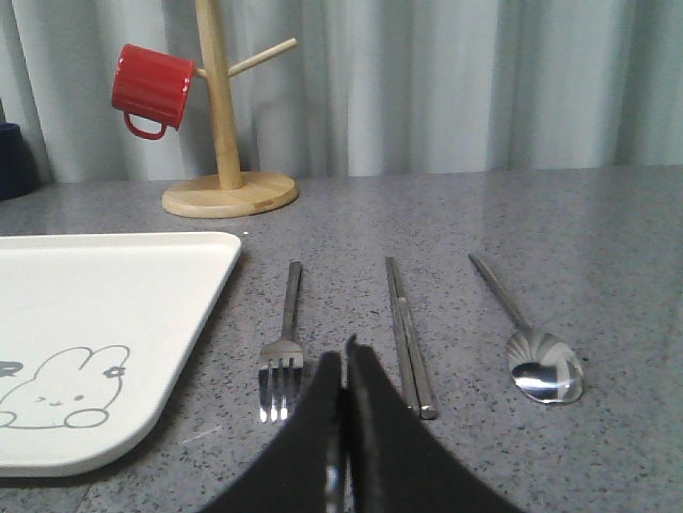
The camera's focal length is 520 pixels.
Query: How far away is the slim shiny utensil near 546,371 from the hand's fingertips? Give it in centimetres. Round it.
Result: 19 cm
